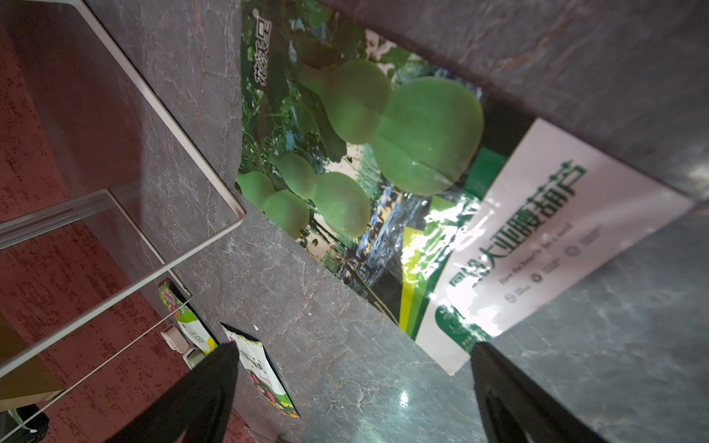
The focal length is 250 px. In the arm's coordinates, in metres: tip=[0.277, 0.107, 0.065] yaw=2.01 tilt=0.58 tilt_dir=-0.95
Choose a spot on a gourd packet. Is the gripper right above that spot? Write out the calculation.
Gourd packet: pixel (383, 154)
Spot straight below the gripper: (407, 269)
Offset right in the image ≈ -0.017 m
Offset up in the image ≈ 0.057 m
Image right, in the arm's axes = (cos(yaw), sin(yaw)) = (cos(2.01), sin(2.01)) = (-0.425, 0.905)
Image up, in the arm's axes = (-sin(yaw), cos(yaw)) = (-0.905, -0.425)
Move = offset right · image right + offset up · image up = -0.017 · (-0.425, 0.905) + 0.057 · (-0.905, -0.425) = (-0.044, -0.040) m
Target = tip + move = (0.277, 0.107) + (-0.044, -0.040) = (0.233, 0.067) m
Length of the move = √((-0.044)² + (-0.040)²) = 0.059 m
Lined up (within 0.02 m)? 0.059 ≥ 0.02, so no
